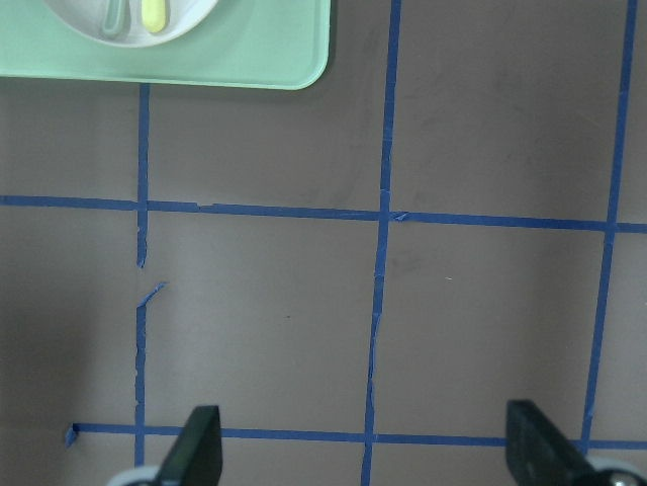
Operator: So how far away from us is point (626,241) in this picture?
Robot: 19.2 in
Operator: Camera distance of point (510,393)?
Robot: 19.9 in
Operator: distance from camera to point (121,396)?
Robot: 19.4 in
Operator: Depth to point (253,112), please.
Robot: 18.1 in
